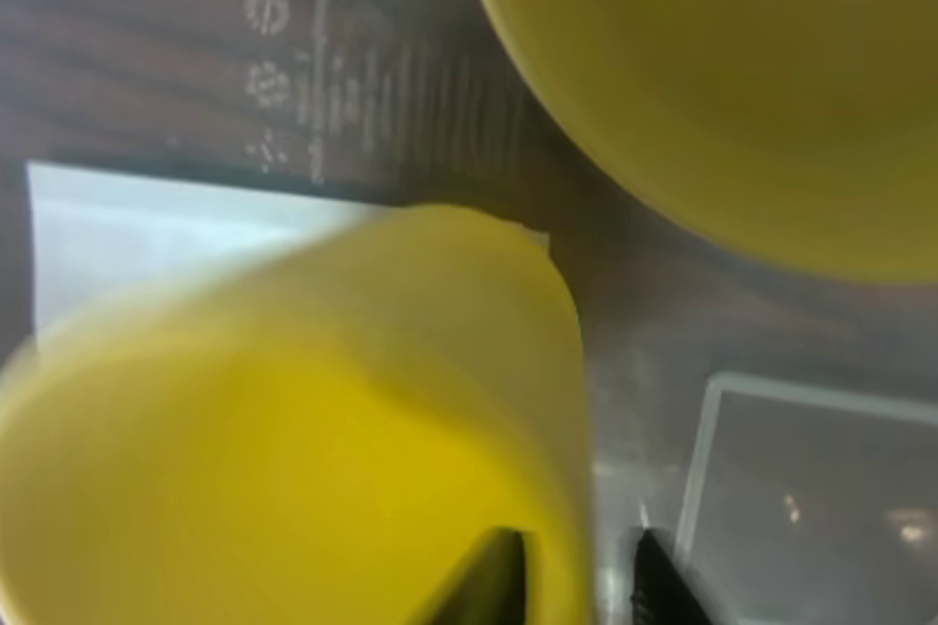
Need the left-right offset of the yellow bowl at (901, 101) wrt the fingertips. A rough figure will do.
Right 7 cm.
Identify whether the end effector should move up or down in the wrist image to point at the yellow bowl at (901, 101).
Up.
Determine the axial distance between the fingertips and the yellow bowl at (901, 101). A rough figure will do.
8 cm.
